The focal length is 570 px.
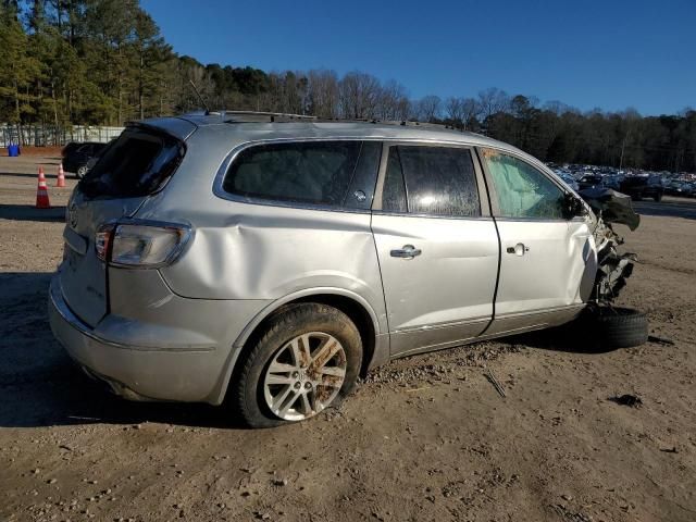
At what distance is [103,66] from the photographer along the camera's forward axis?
62.6m

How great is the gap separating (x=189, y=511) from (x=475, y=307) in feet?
7.34

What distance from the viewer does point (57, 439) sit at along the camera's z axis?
3.09 meters

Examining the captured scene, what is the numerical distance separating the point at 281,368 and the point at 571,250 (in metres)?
2.54

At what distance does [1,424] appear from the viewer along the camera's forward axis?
126 inches

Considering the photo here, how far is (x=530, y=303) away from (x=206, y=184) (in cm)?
257

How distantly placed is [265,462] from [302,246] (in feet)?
3.76

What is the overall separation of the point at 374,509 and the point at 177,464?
1031 mm

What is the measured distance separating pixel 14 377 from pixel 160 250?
1.84 m

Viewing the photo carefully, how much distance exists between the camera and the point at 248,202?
299cm

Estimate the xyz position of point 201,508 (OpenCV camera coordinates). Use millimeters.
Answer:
(-666, 1126, 2607)

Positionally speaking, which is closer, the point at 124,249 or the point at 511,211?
the point at 124,249

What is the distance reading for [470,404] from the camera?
3812 millimetres

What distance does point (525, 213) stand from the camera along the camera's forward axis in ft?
13.9

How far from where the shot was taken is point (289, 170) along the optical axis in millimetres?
3193

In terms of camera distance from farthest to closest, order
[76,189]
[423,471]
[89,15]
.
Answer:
[89,15] → [76,189] → [423,471]

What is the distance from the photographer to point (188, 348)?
2854 mm

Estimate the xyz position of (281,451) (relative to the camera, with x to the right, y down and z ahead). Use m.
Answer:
(-0.36, 1.03, 3.09)

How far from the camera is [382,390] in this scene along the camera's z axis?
3.91m

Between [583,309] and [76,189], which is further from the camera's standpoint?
[583,309]

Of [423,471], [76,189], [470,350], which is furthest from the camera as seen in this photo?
[470,350]

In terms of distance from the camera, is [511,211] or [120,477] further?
[511,211]

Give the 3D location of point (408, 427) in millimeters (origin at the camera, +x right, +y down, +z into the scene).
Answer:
(362, 1001, 3434)
